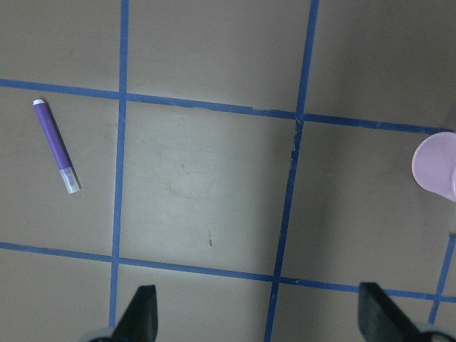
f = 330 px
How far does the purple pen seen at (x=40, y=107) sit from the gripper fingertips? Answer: 41.4 cm.
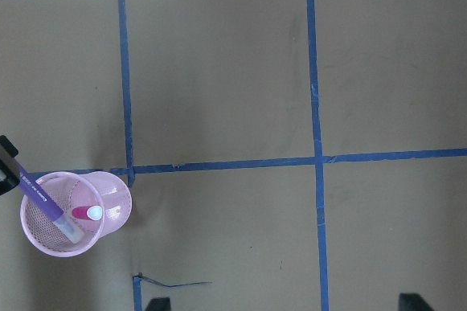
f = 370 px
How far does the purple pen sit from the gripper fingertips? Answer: 30.4 cm.
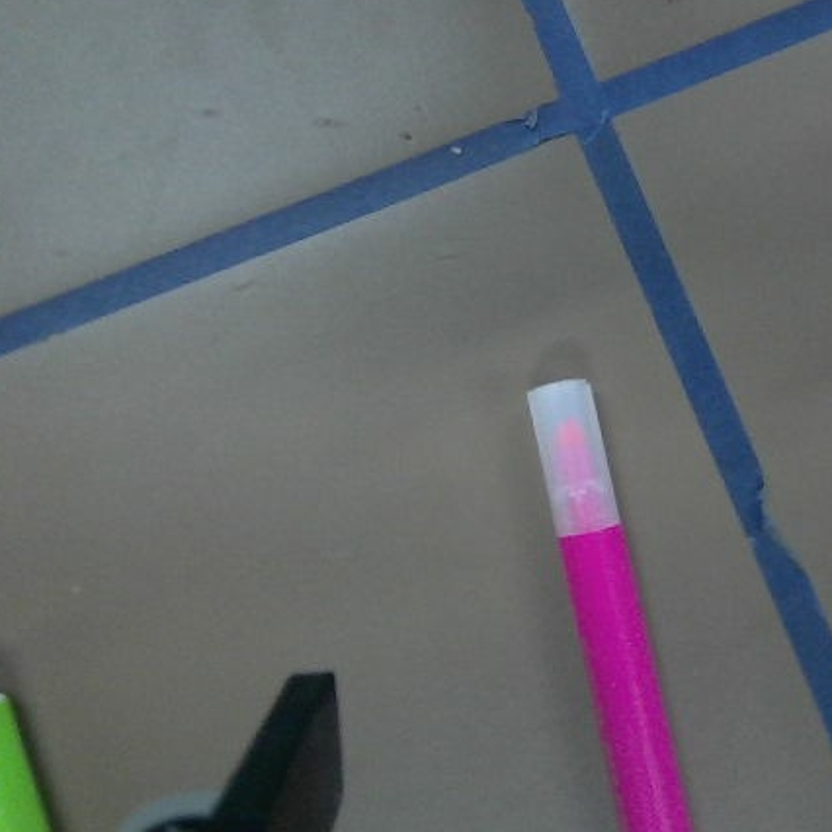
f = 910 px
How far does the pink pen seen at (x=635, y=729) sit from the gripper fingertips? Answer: 5.0 cm.
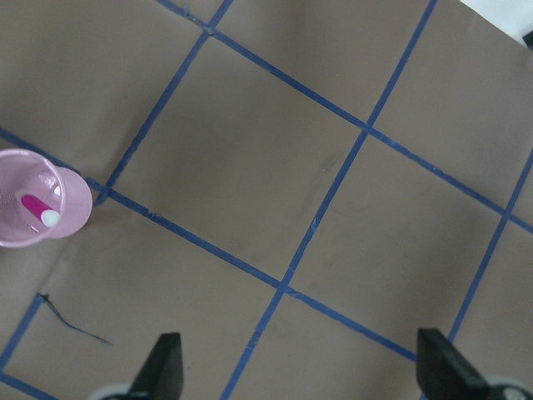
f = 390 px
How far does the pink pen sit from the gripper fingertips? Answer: 32.0 cm.
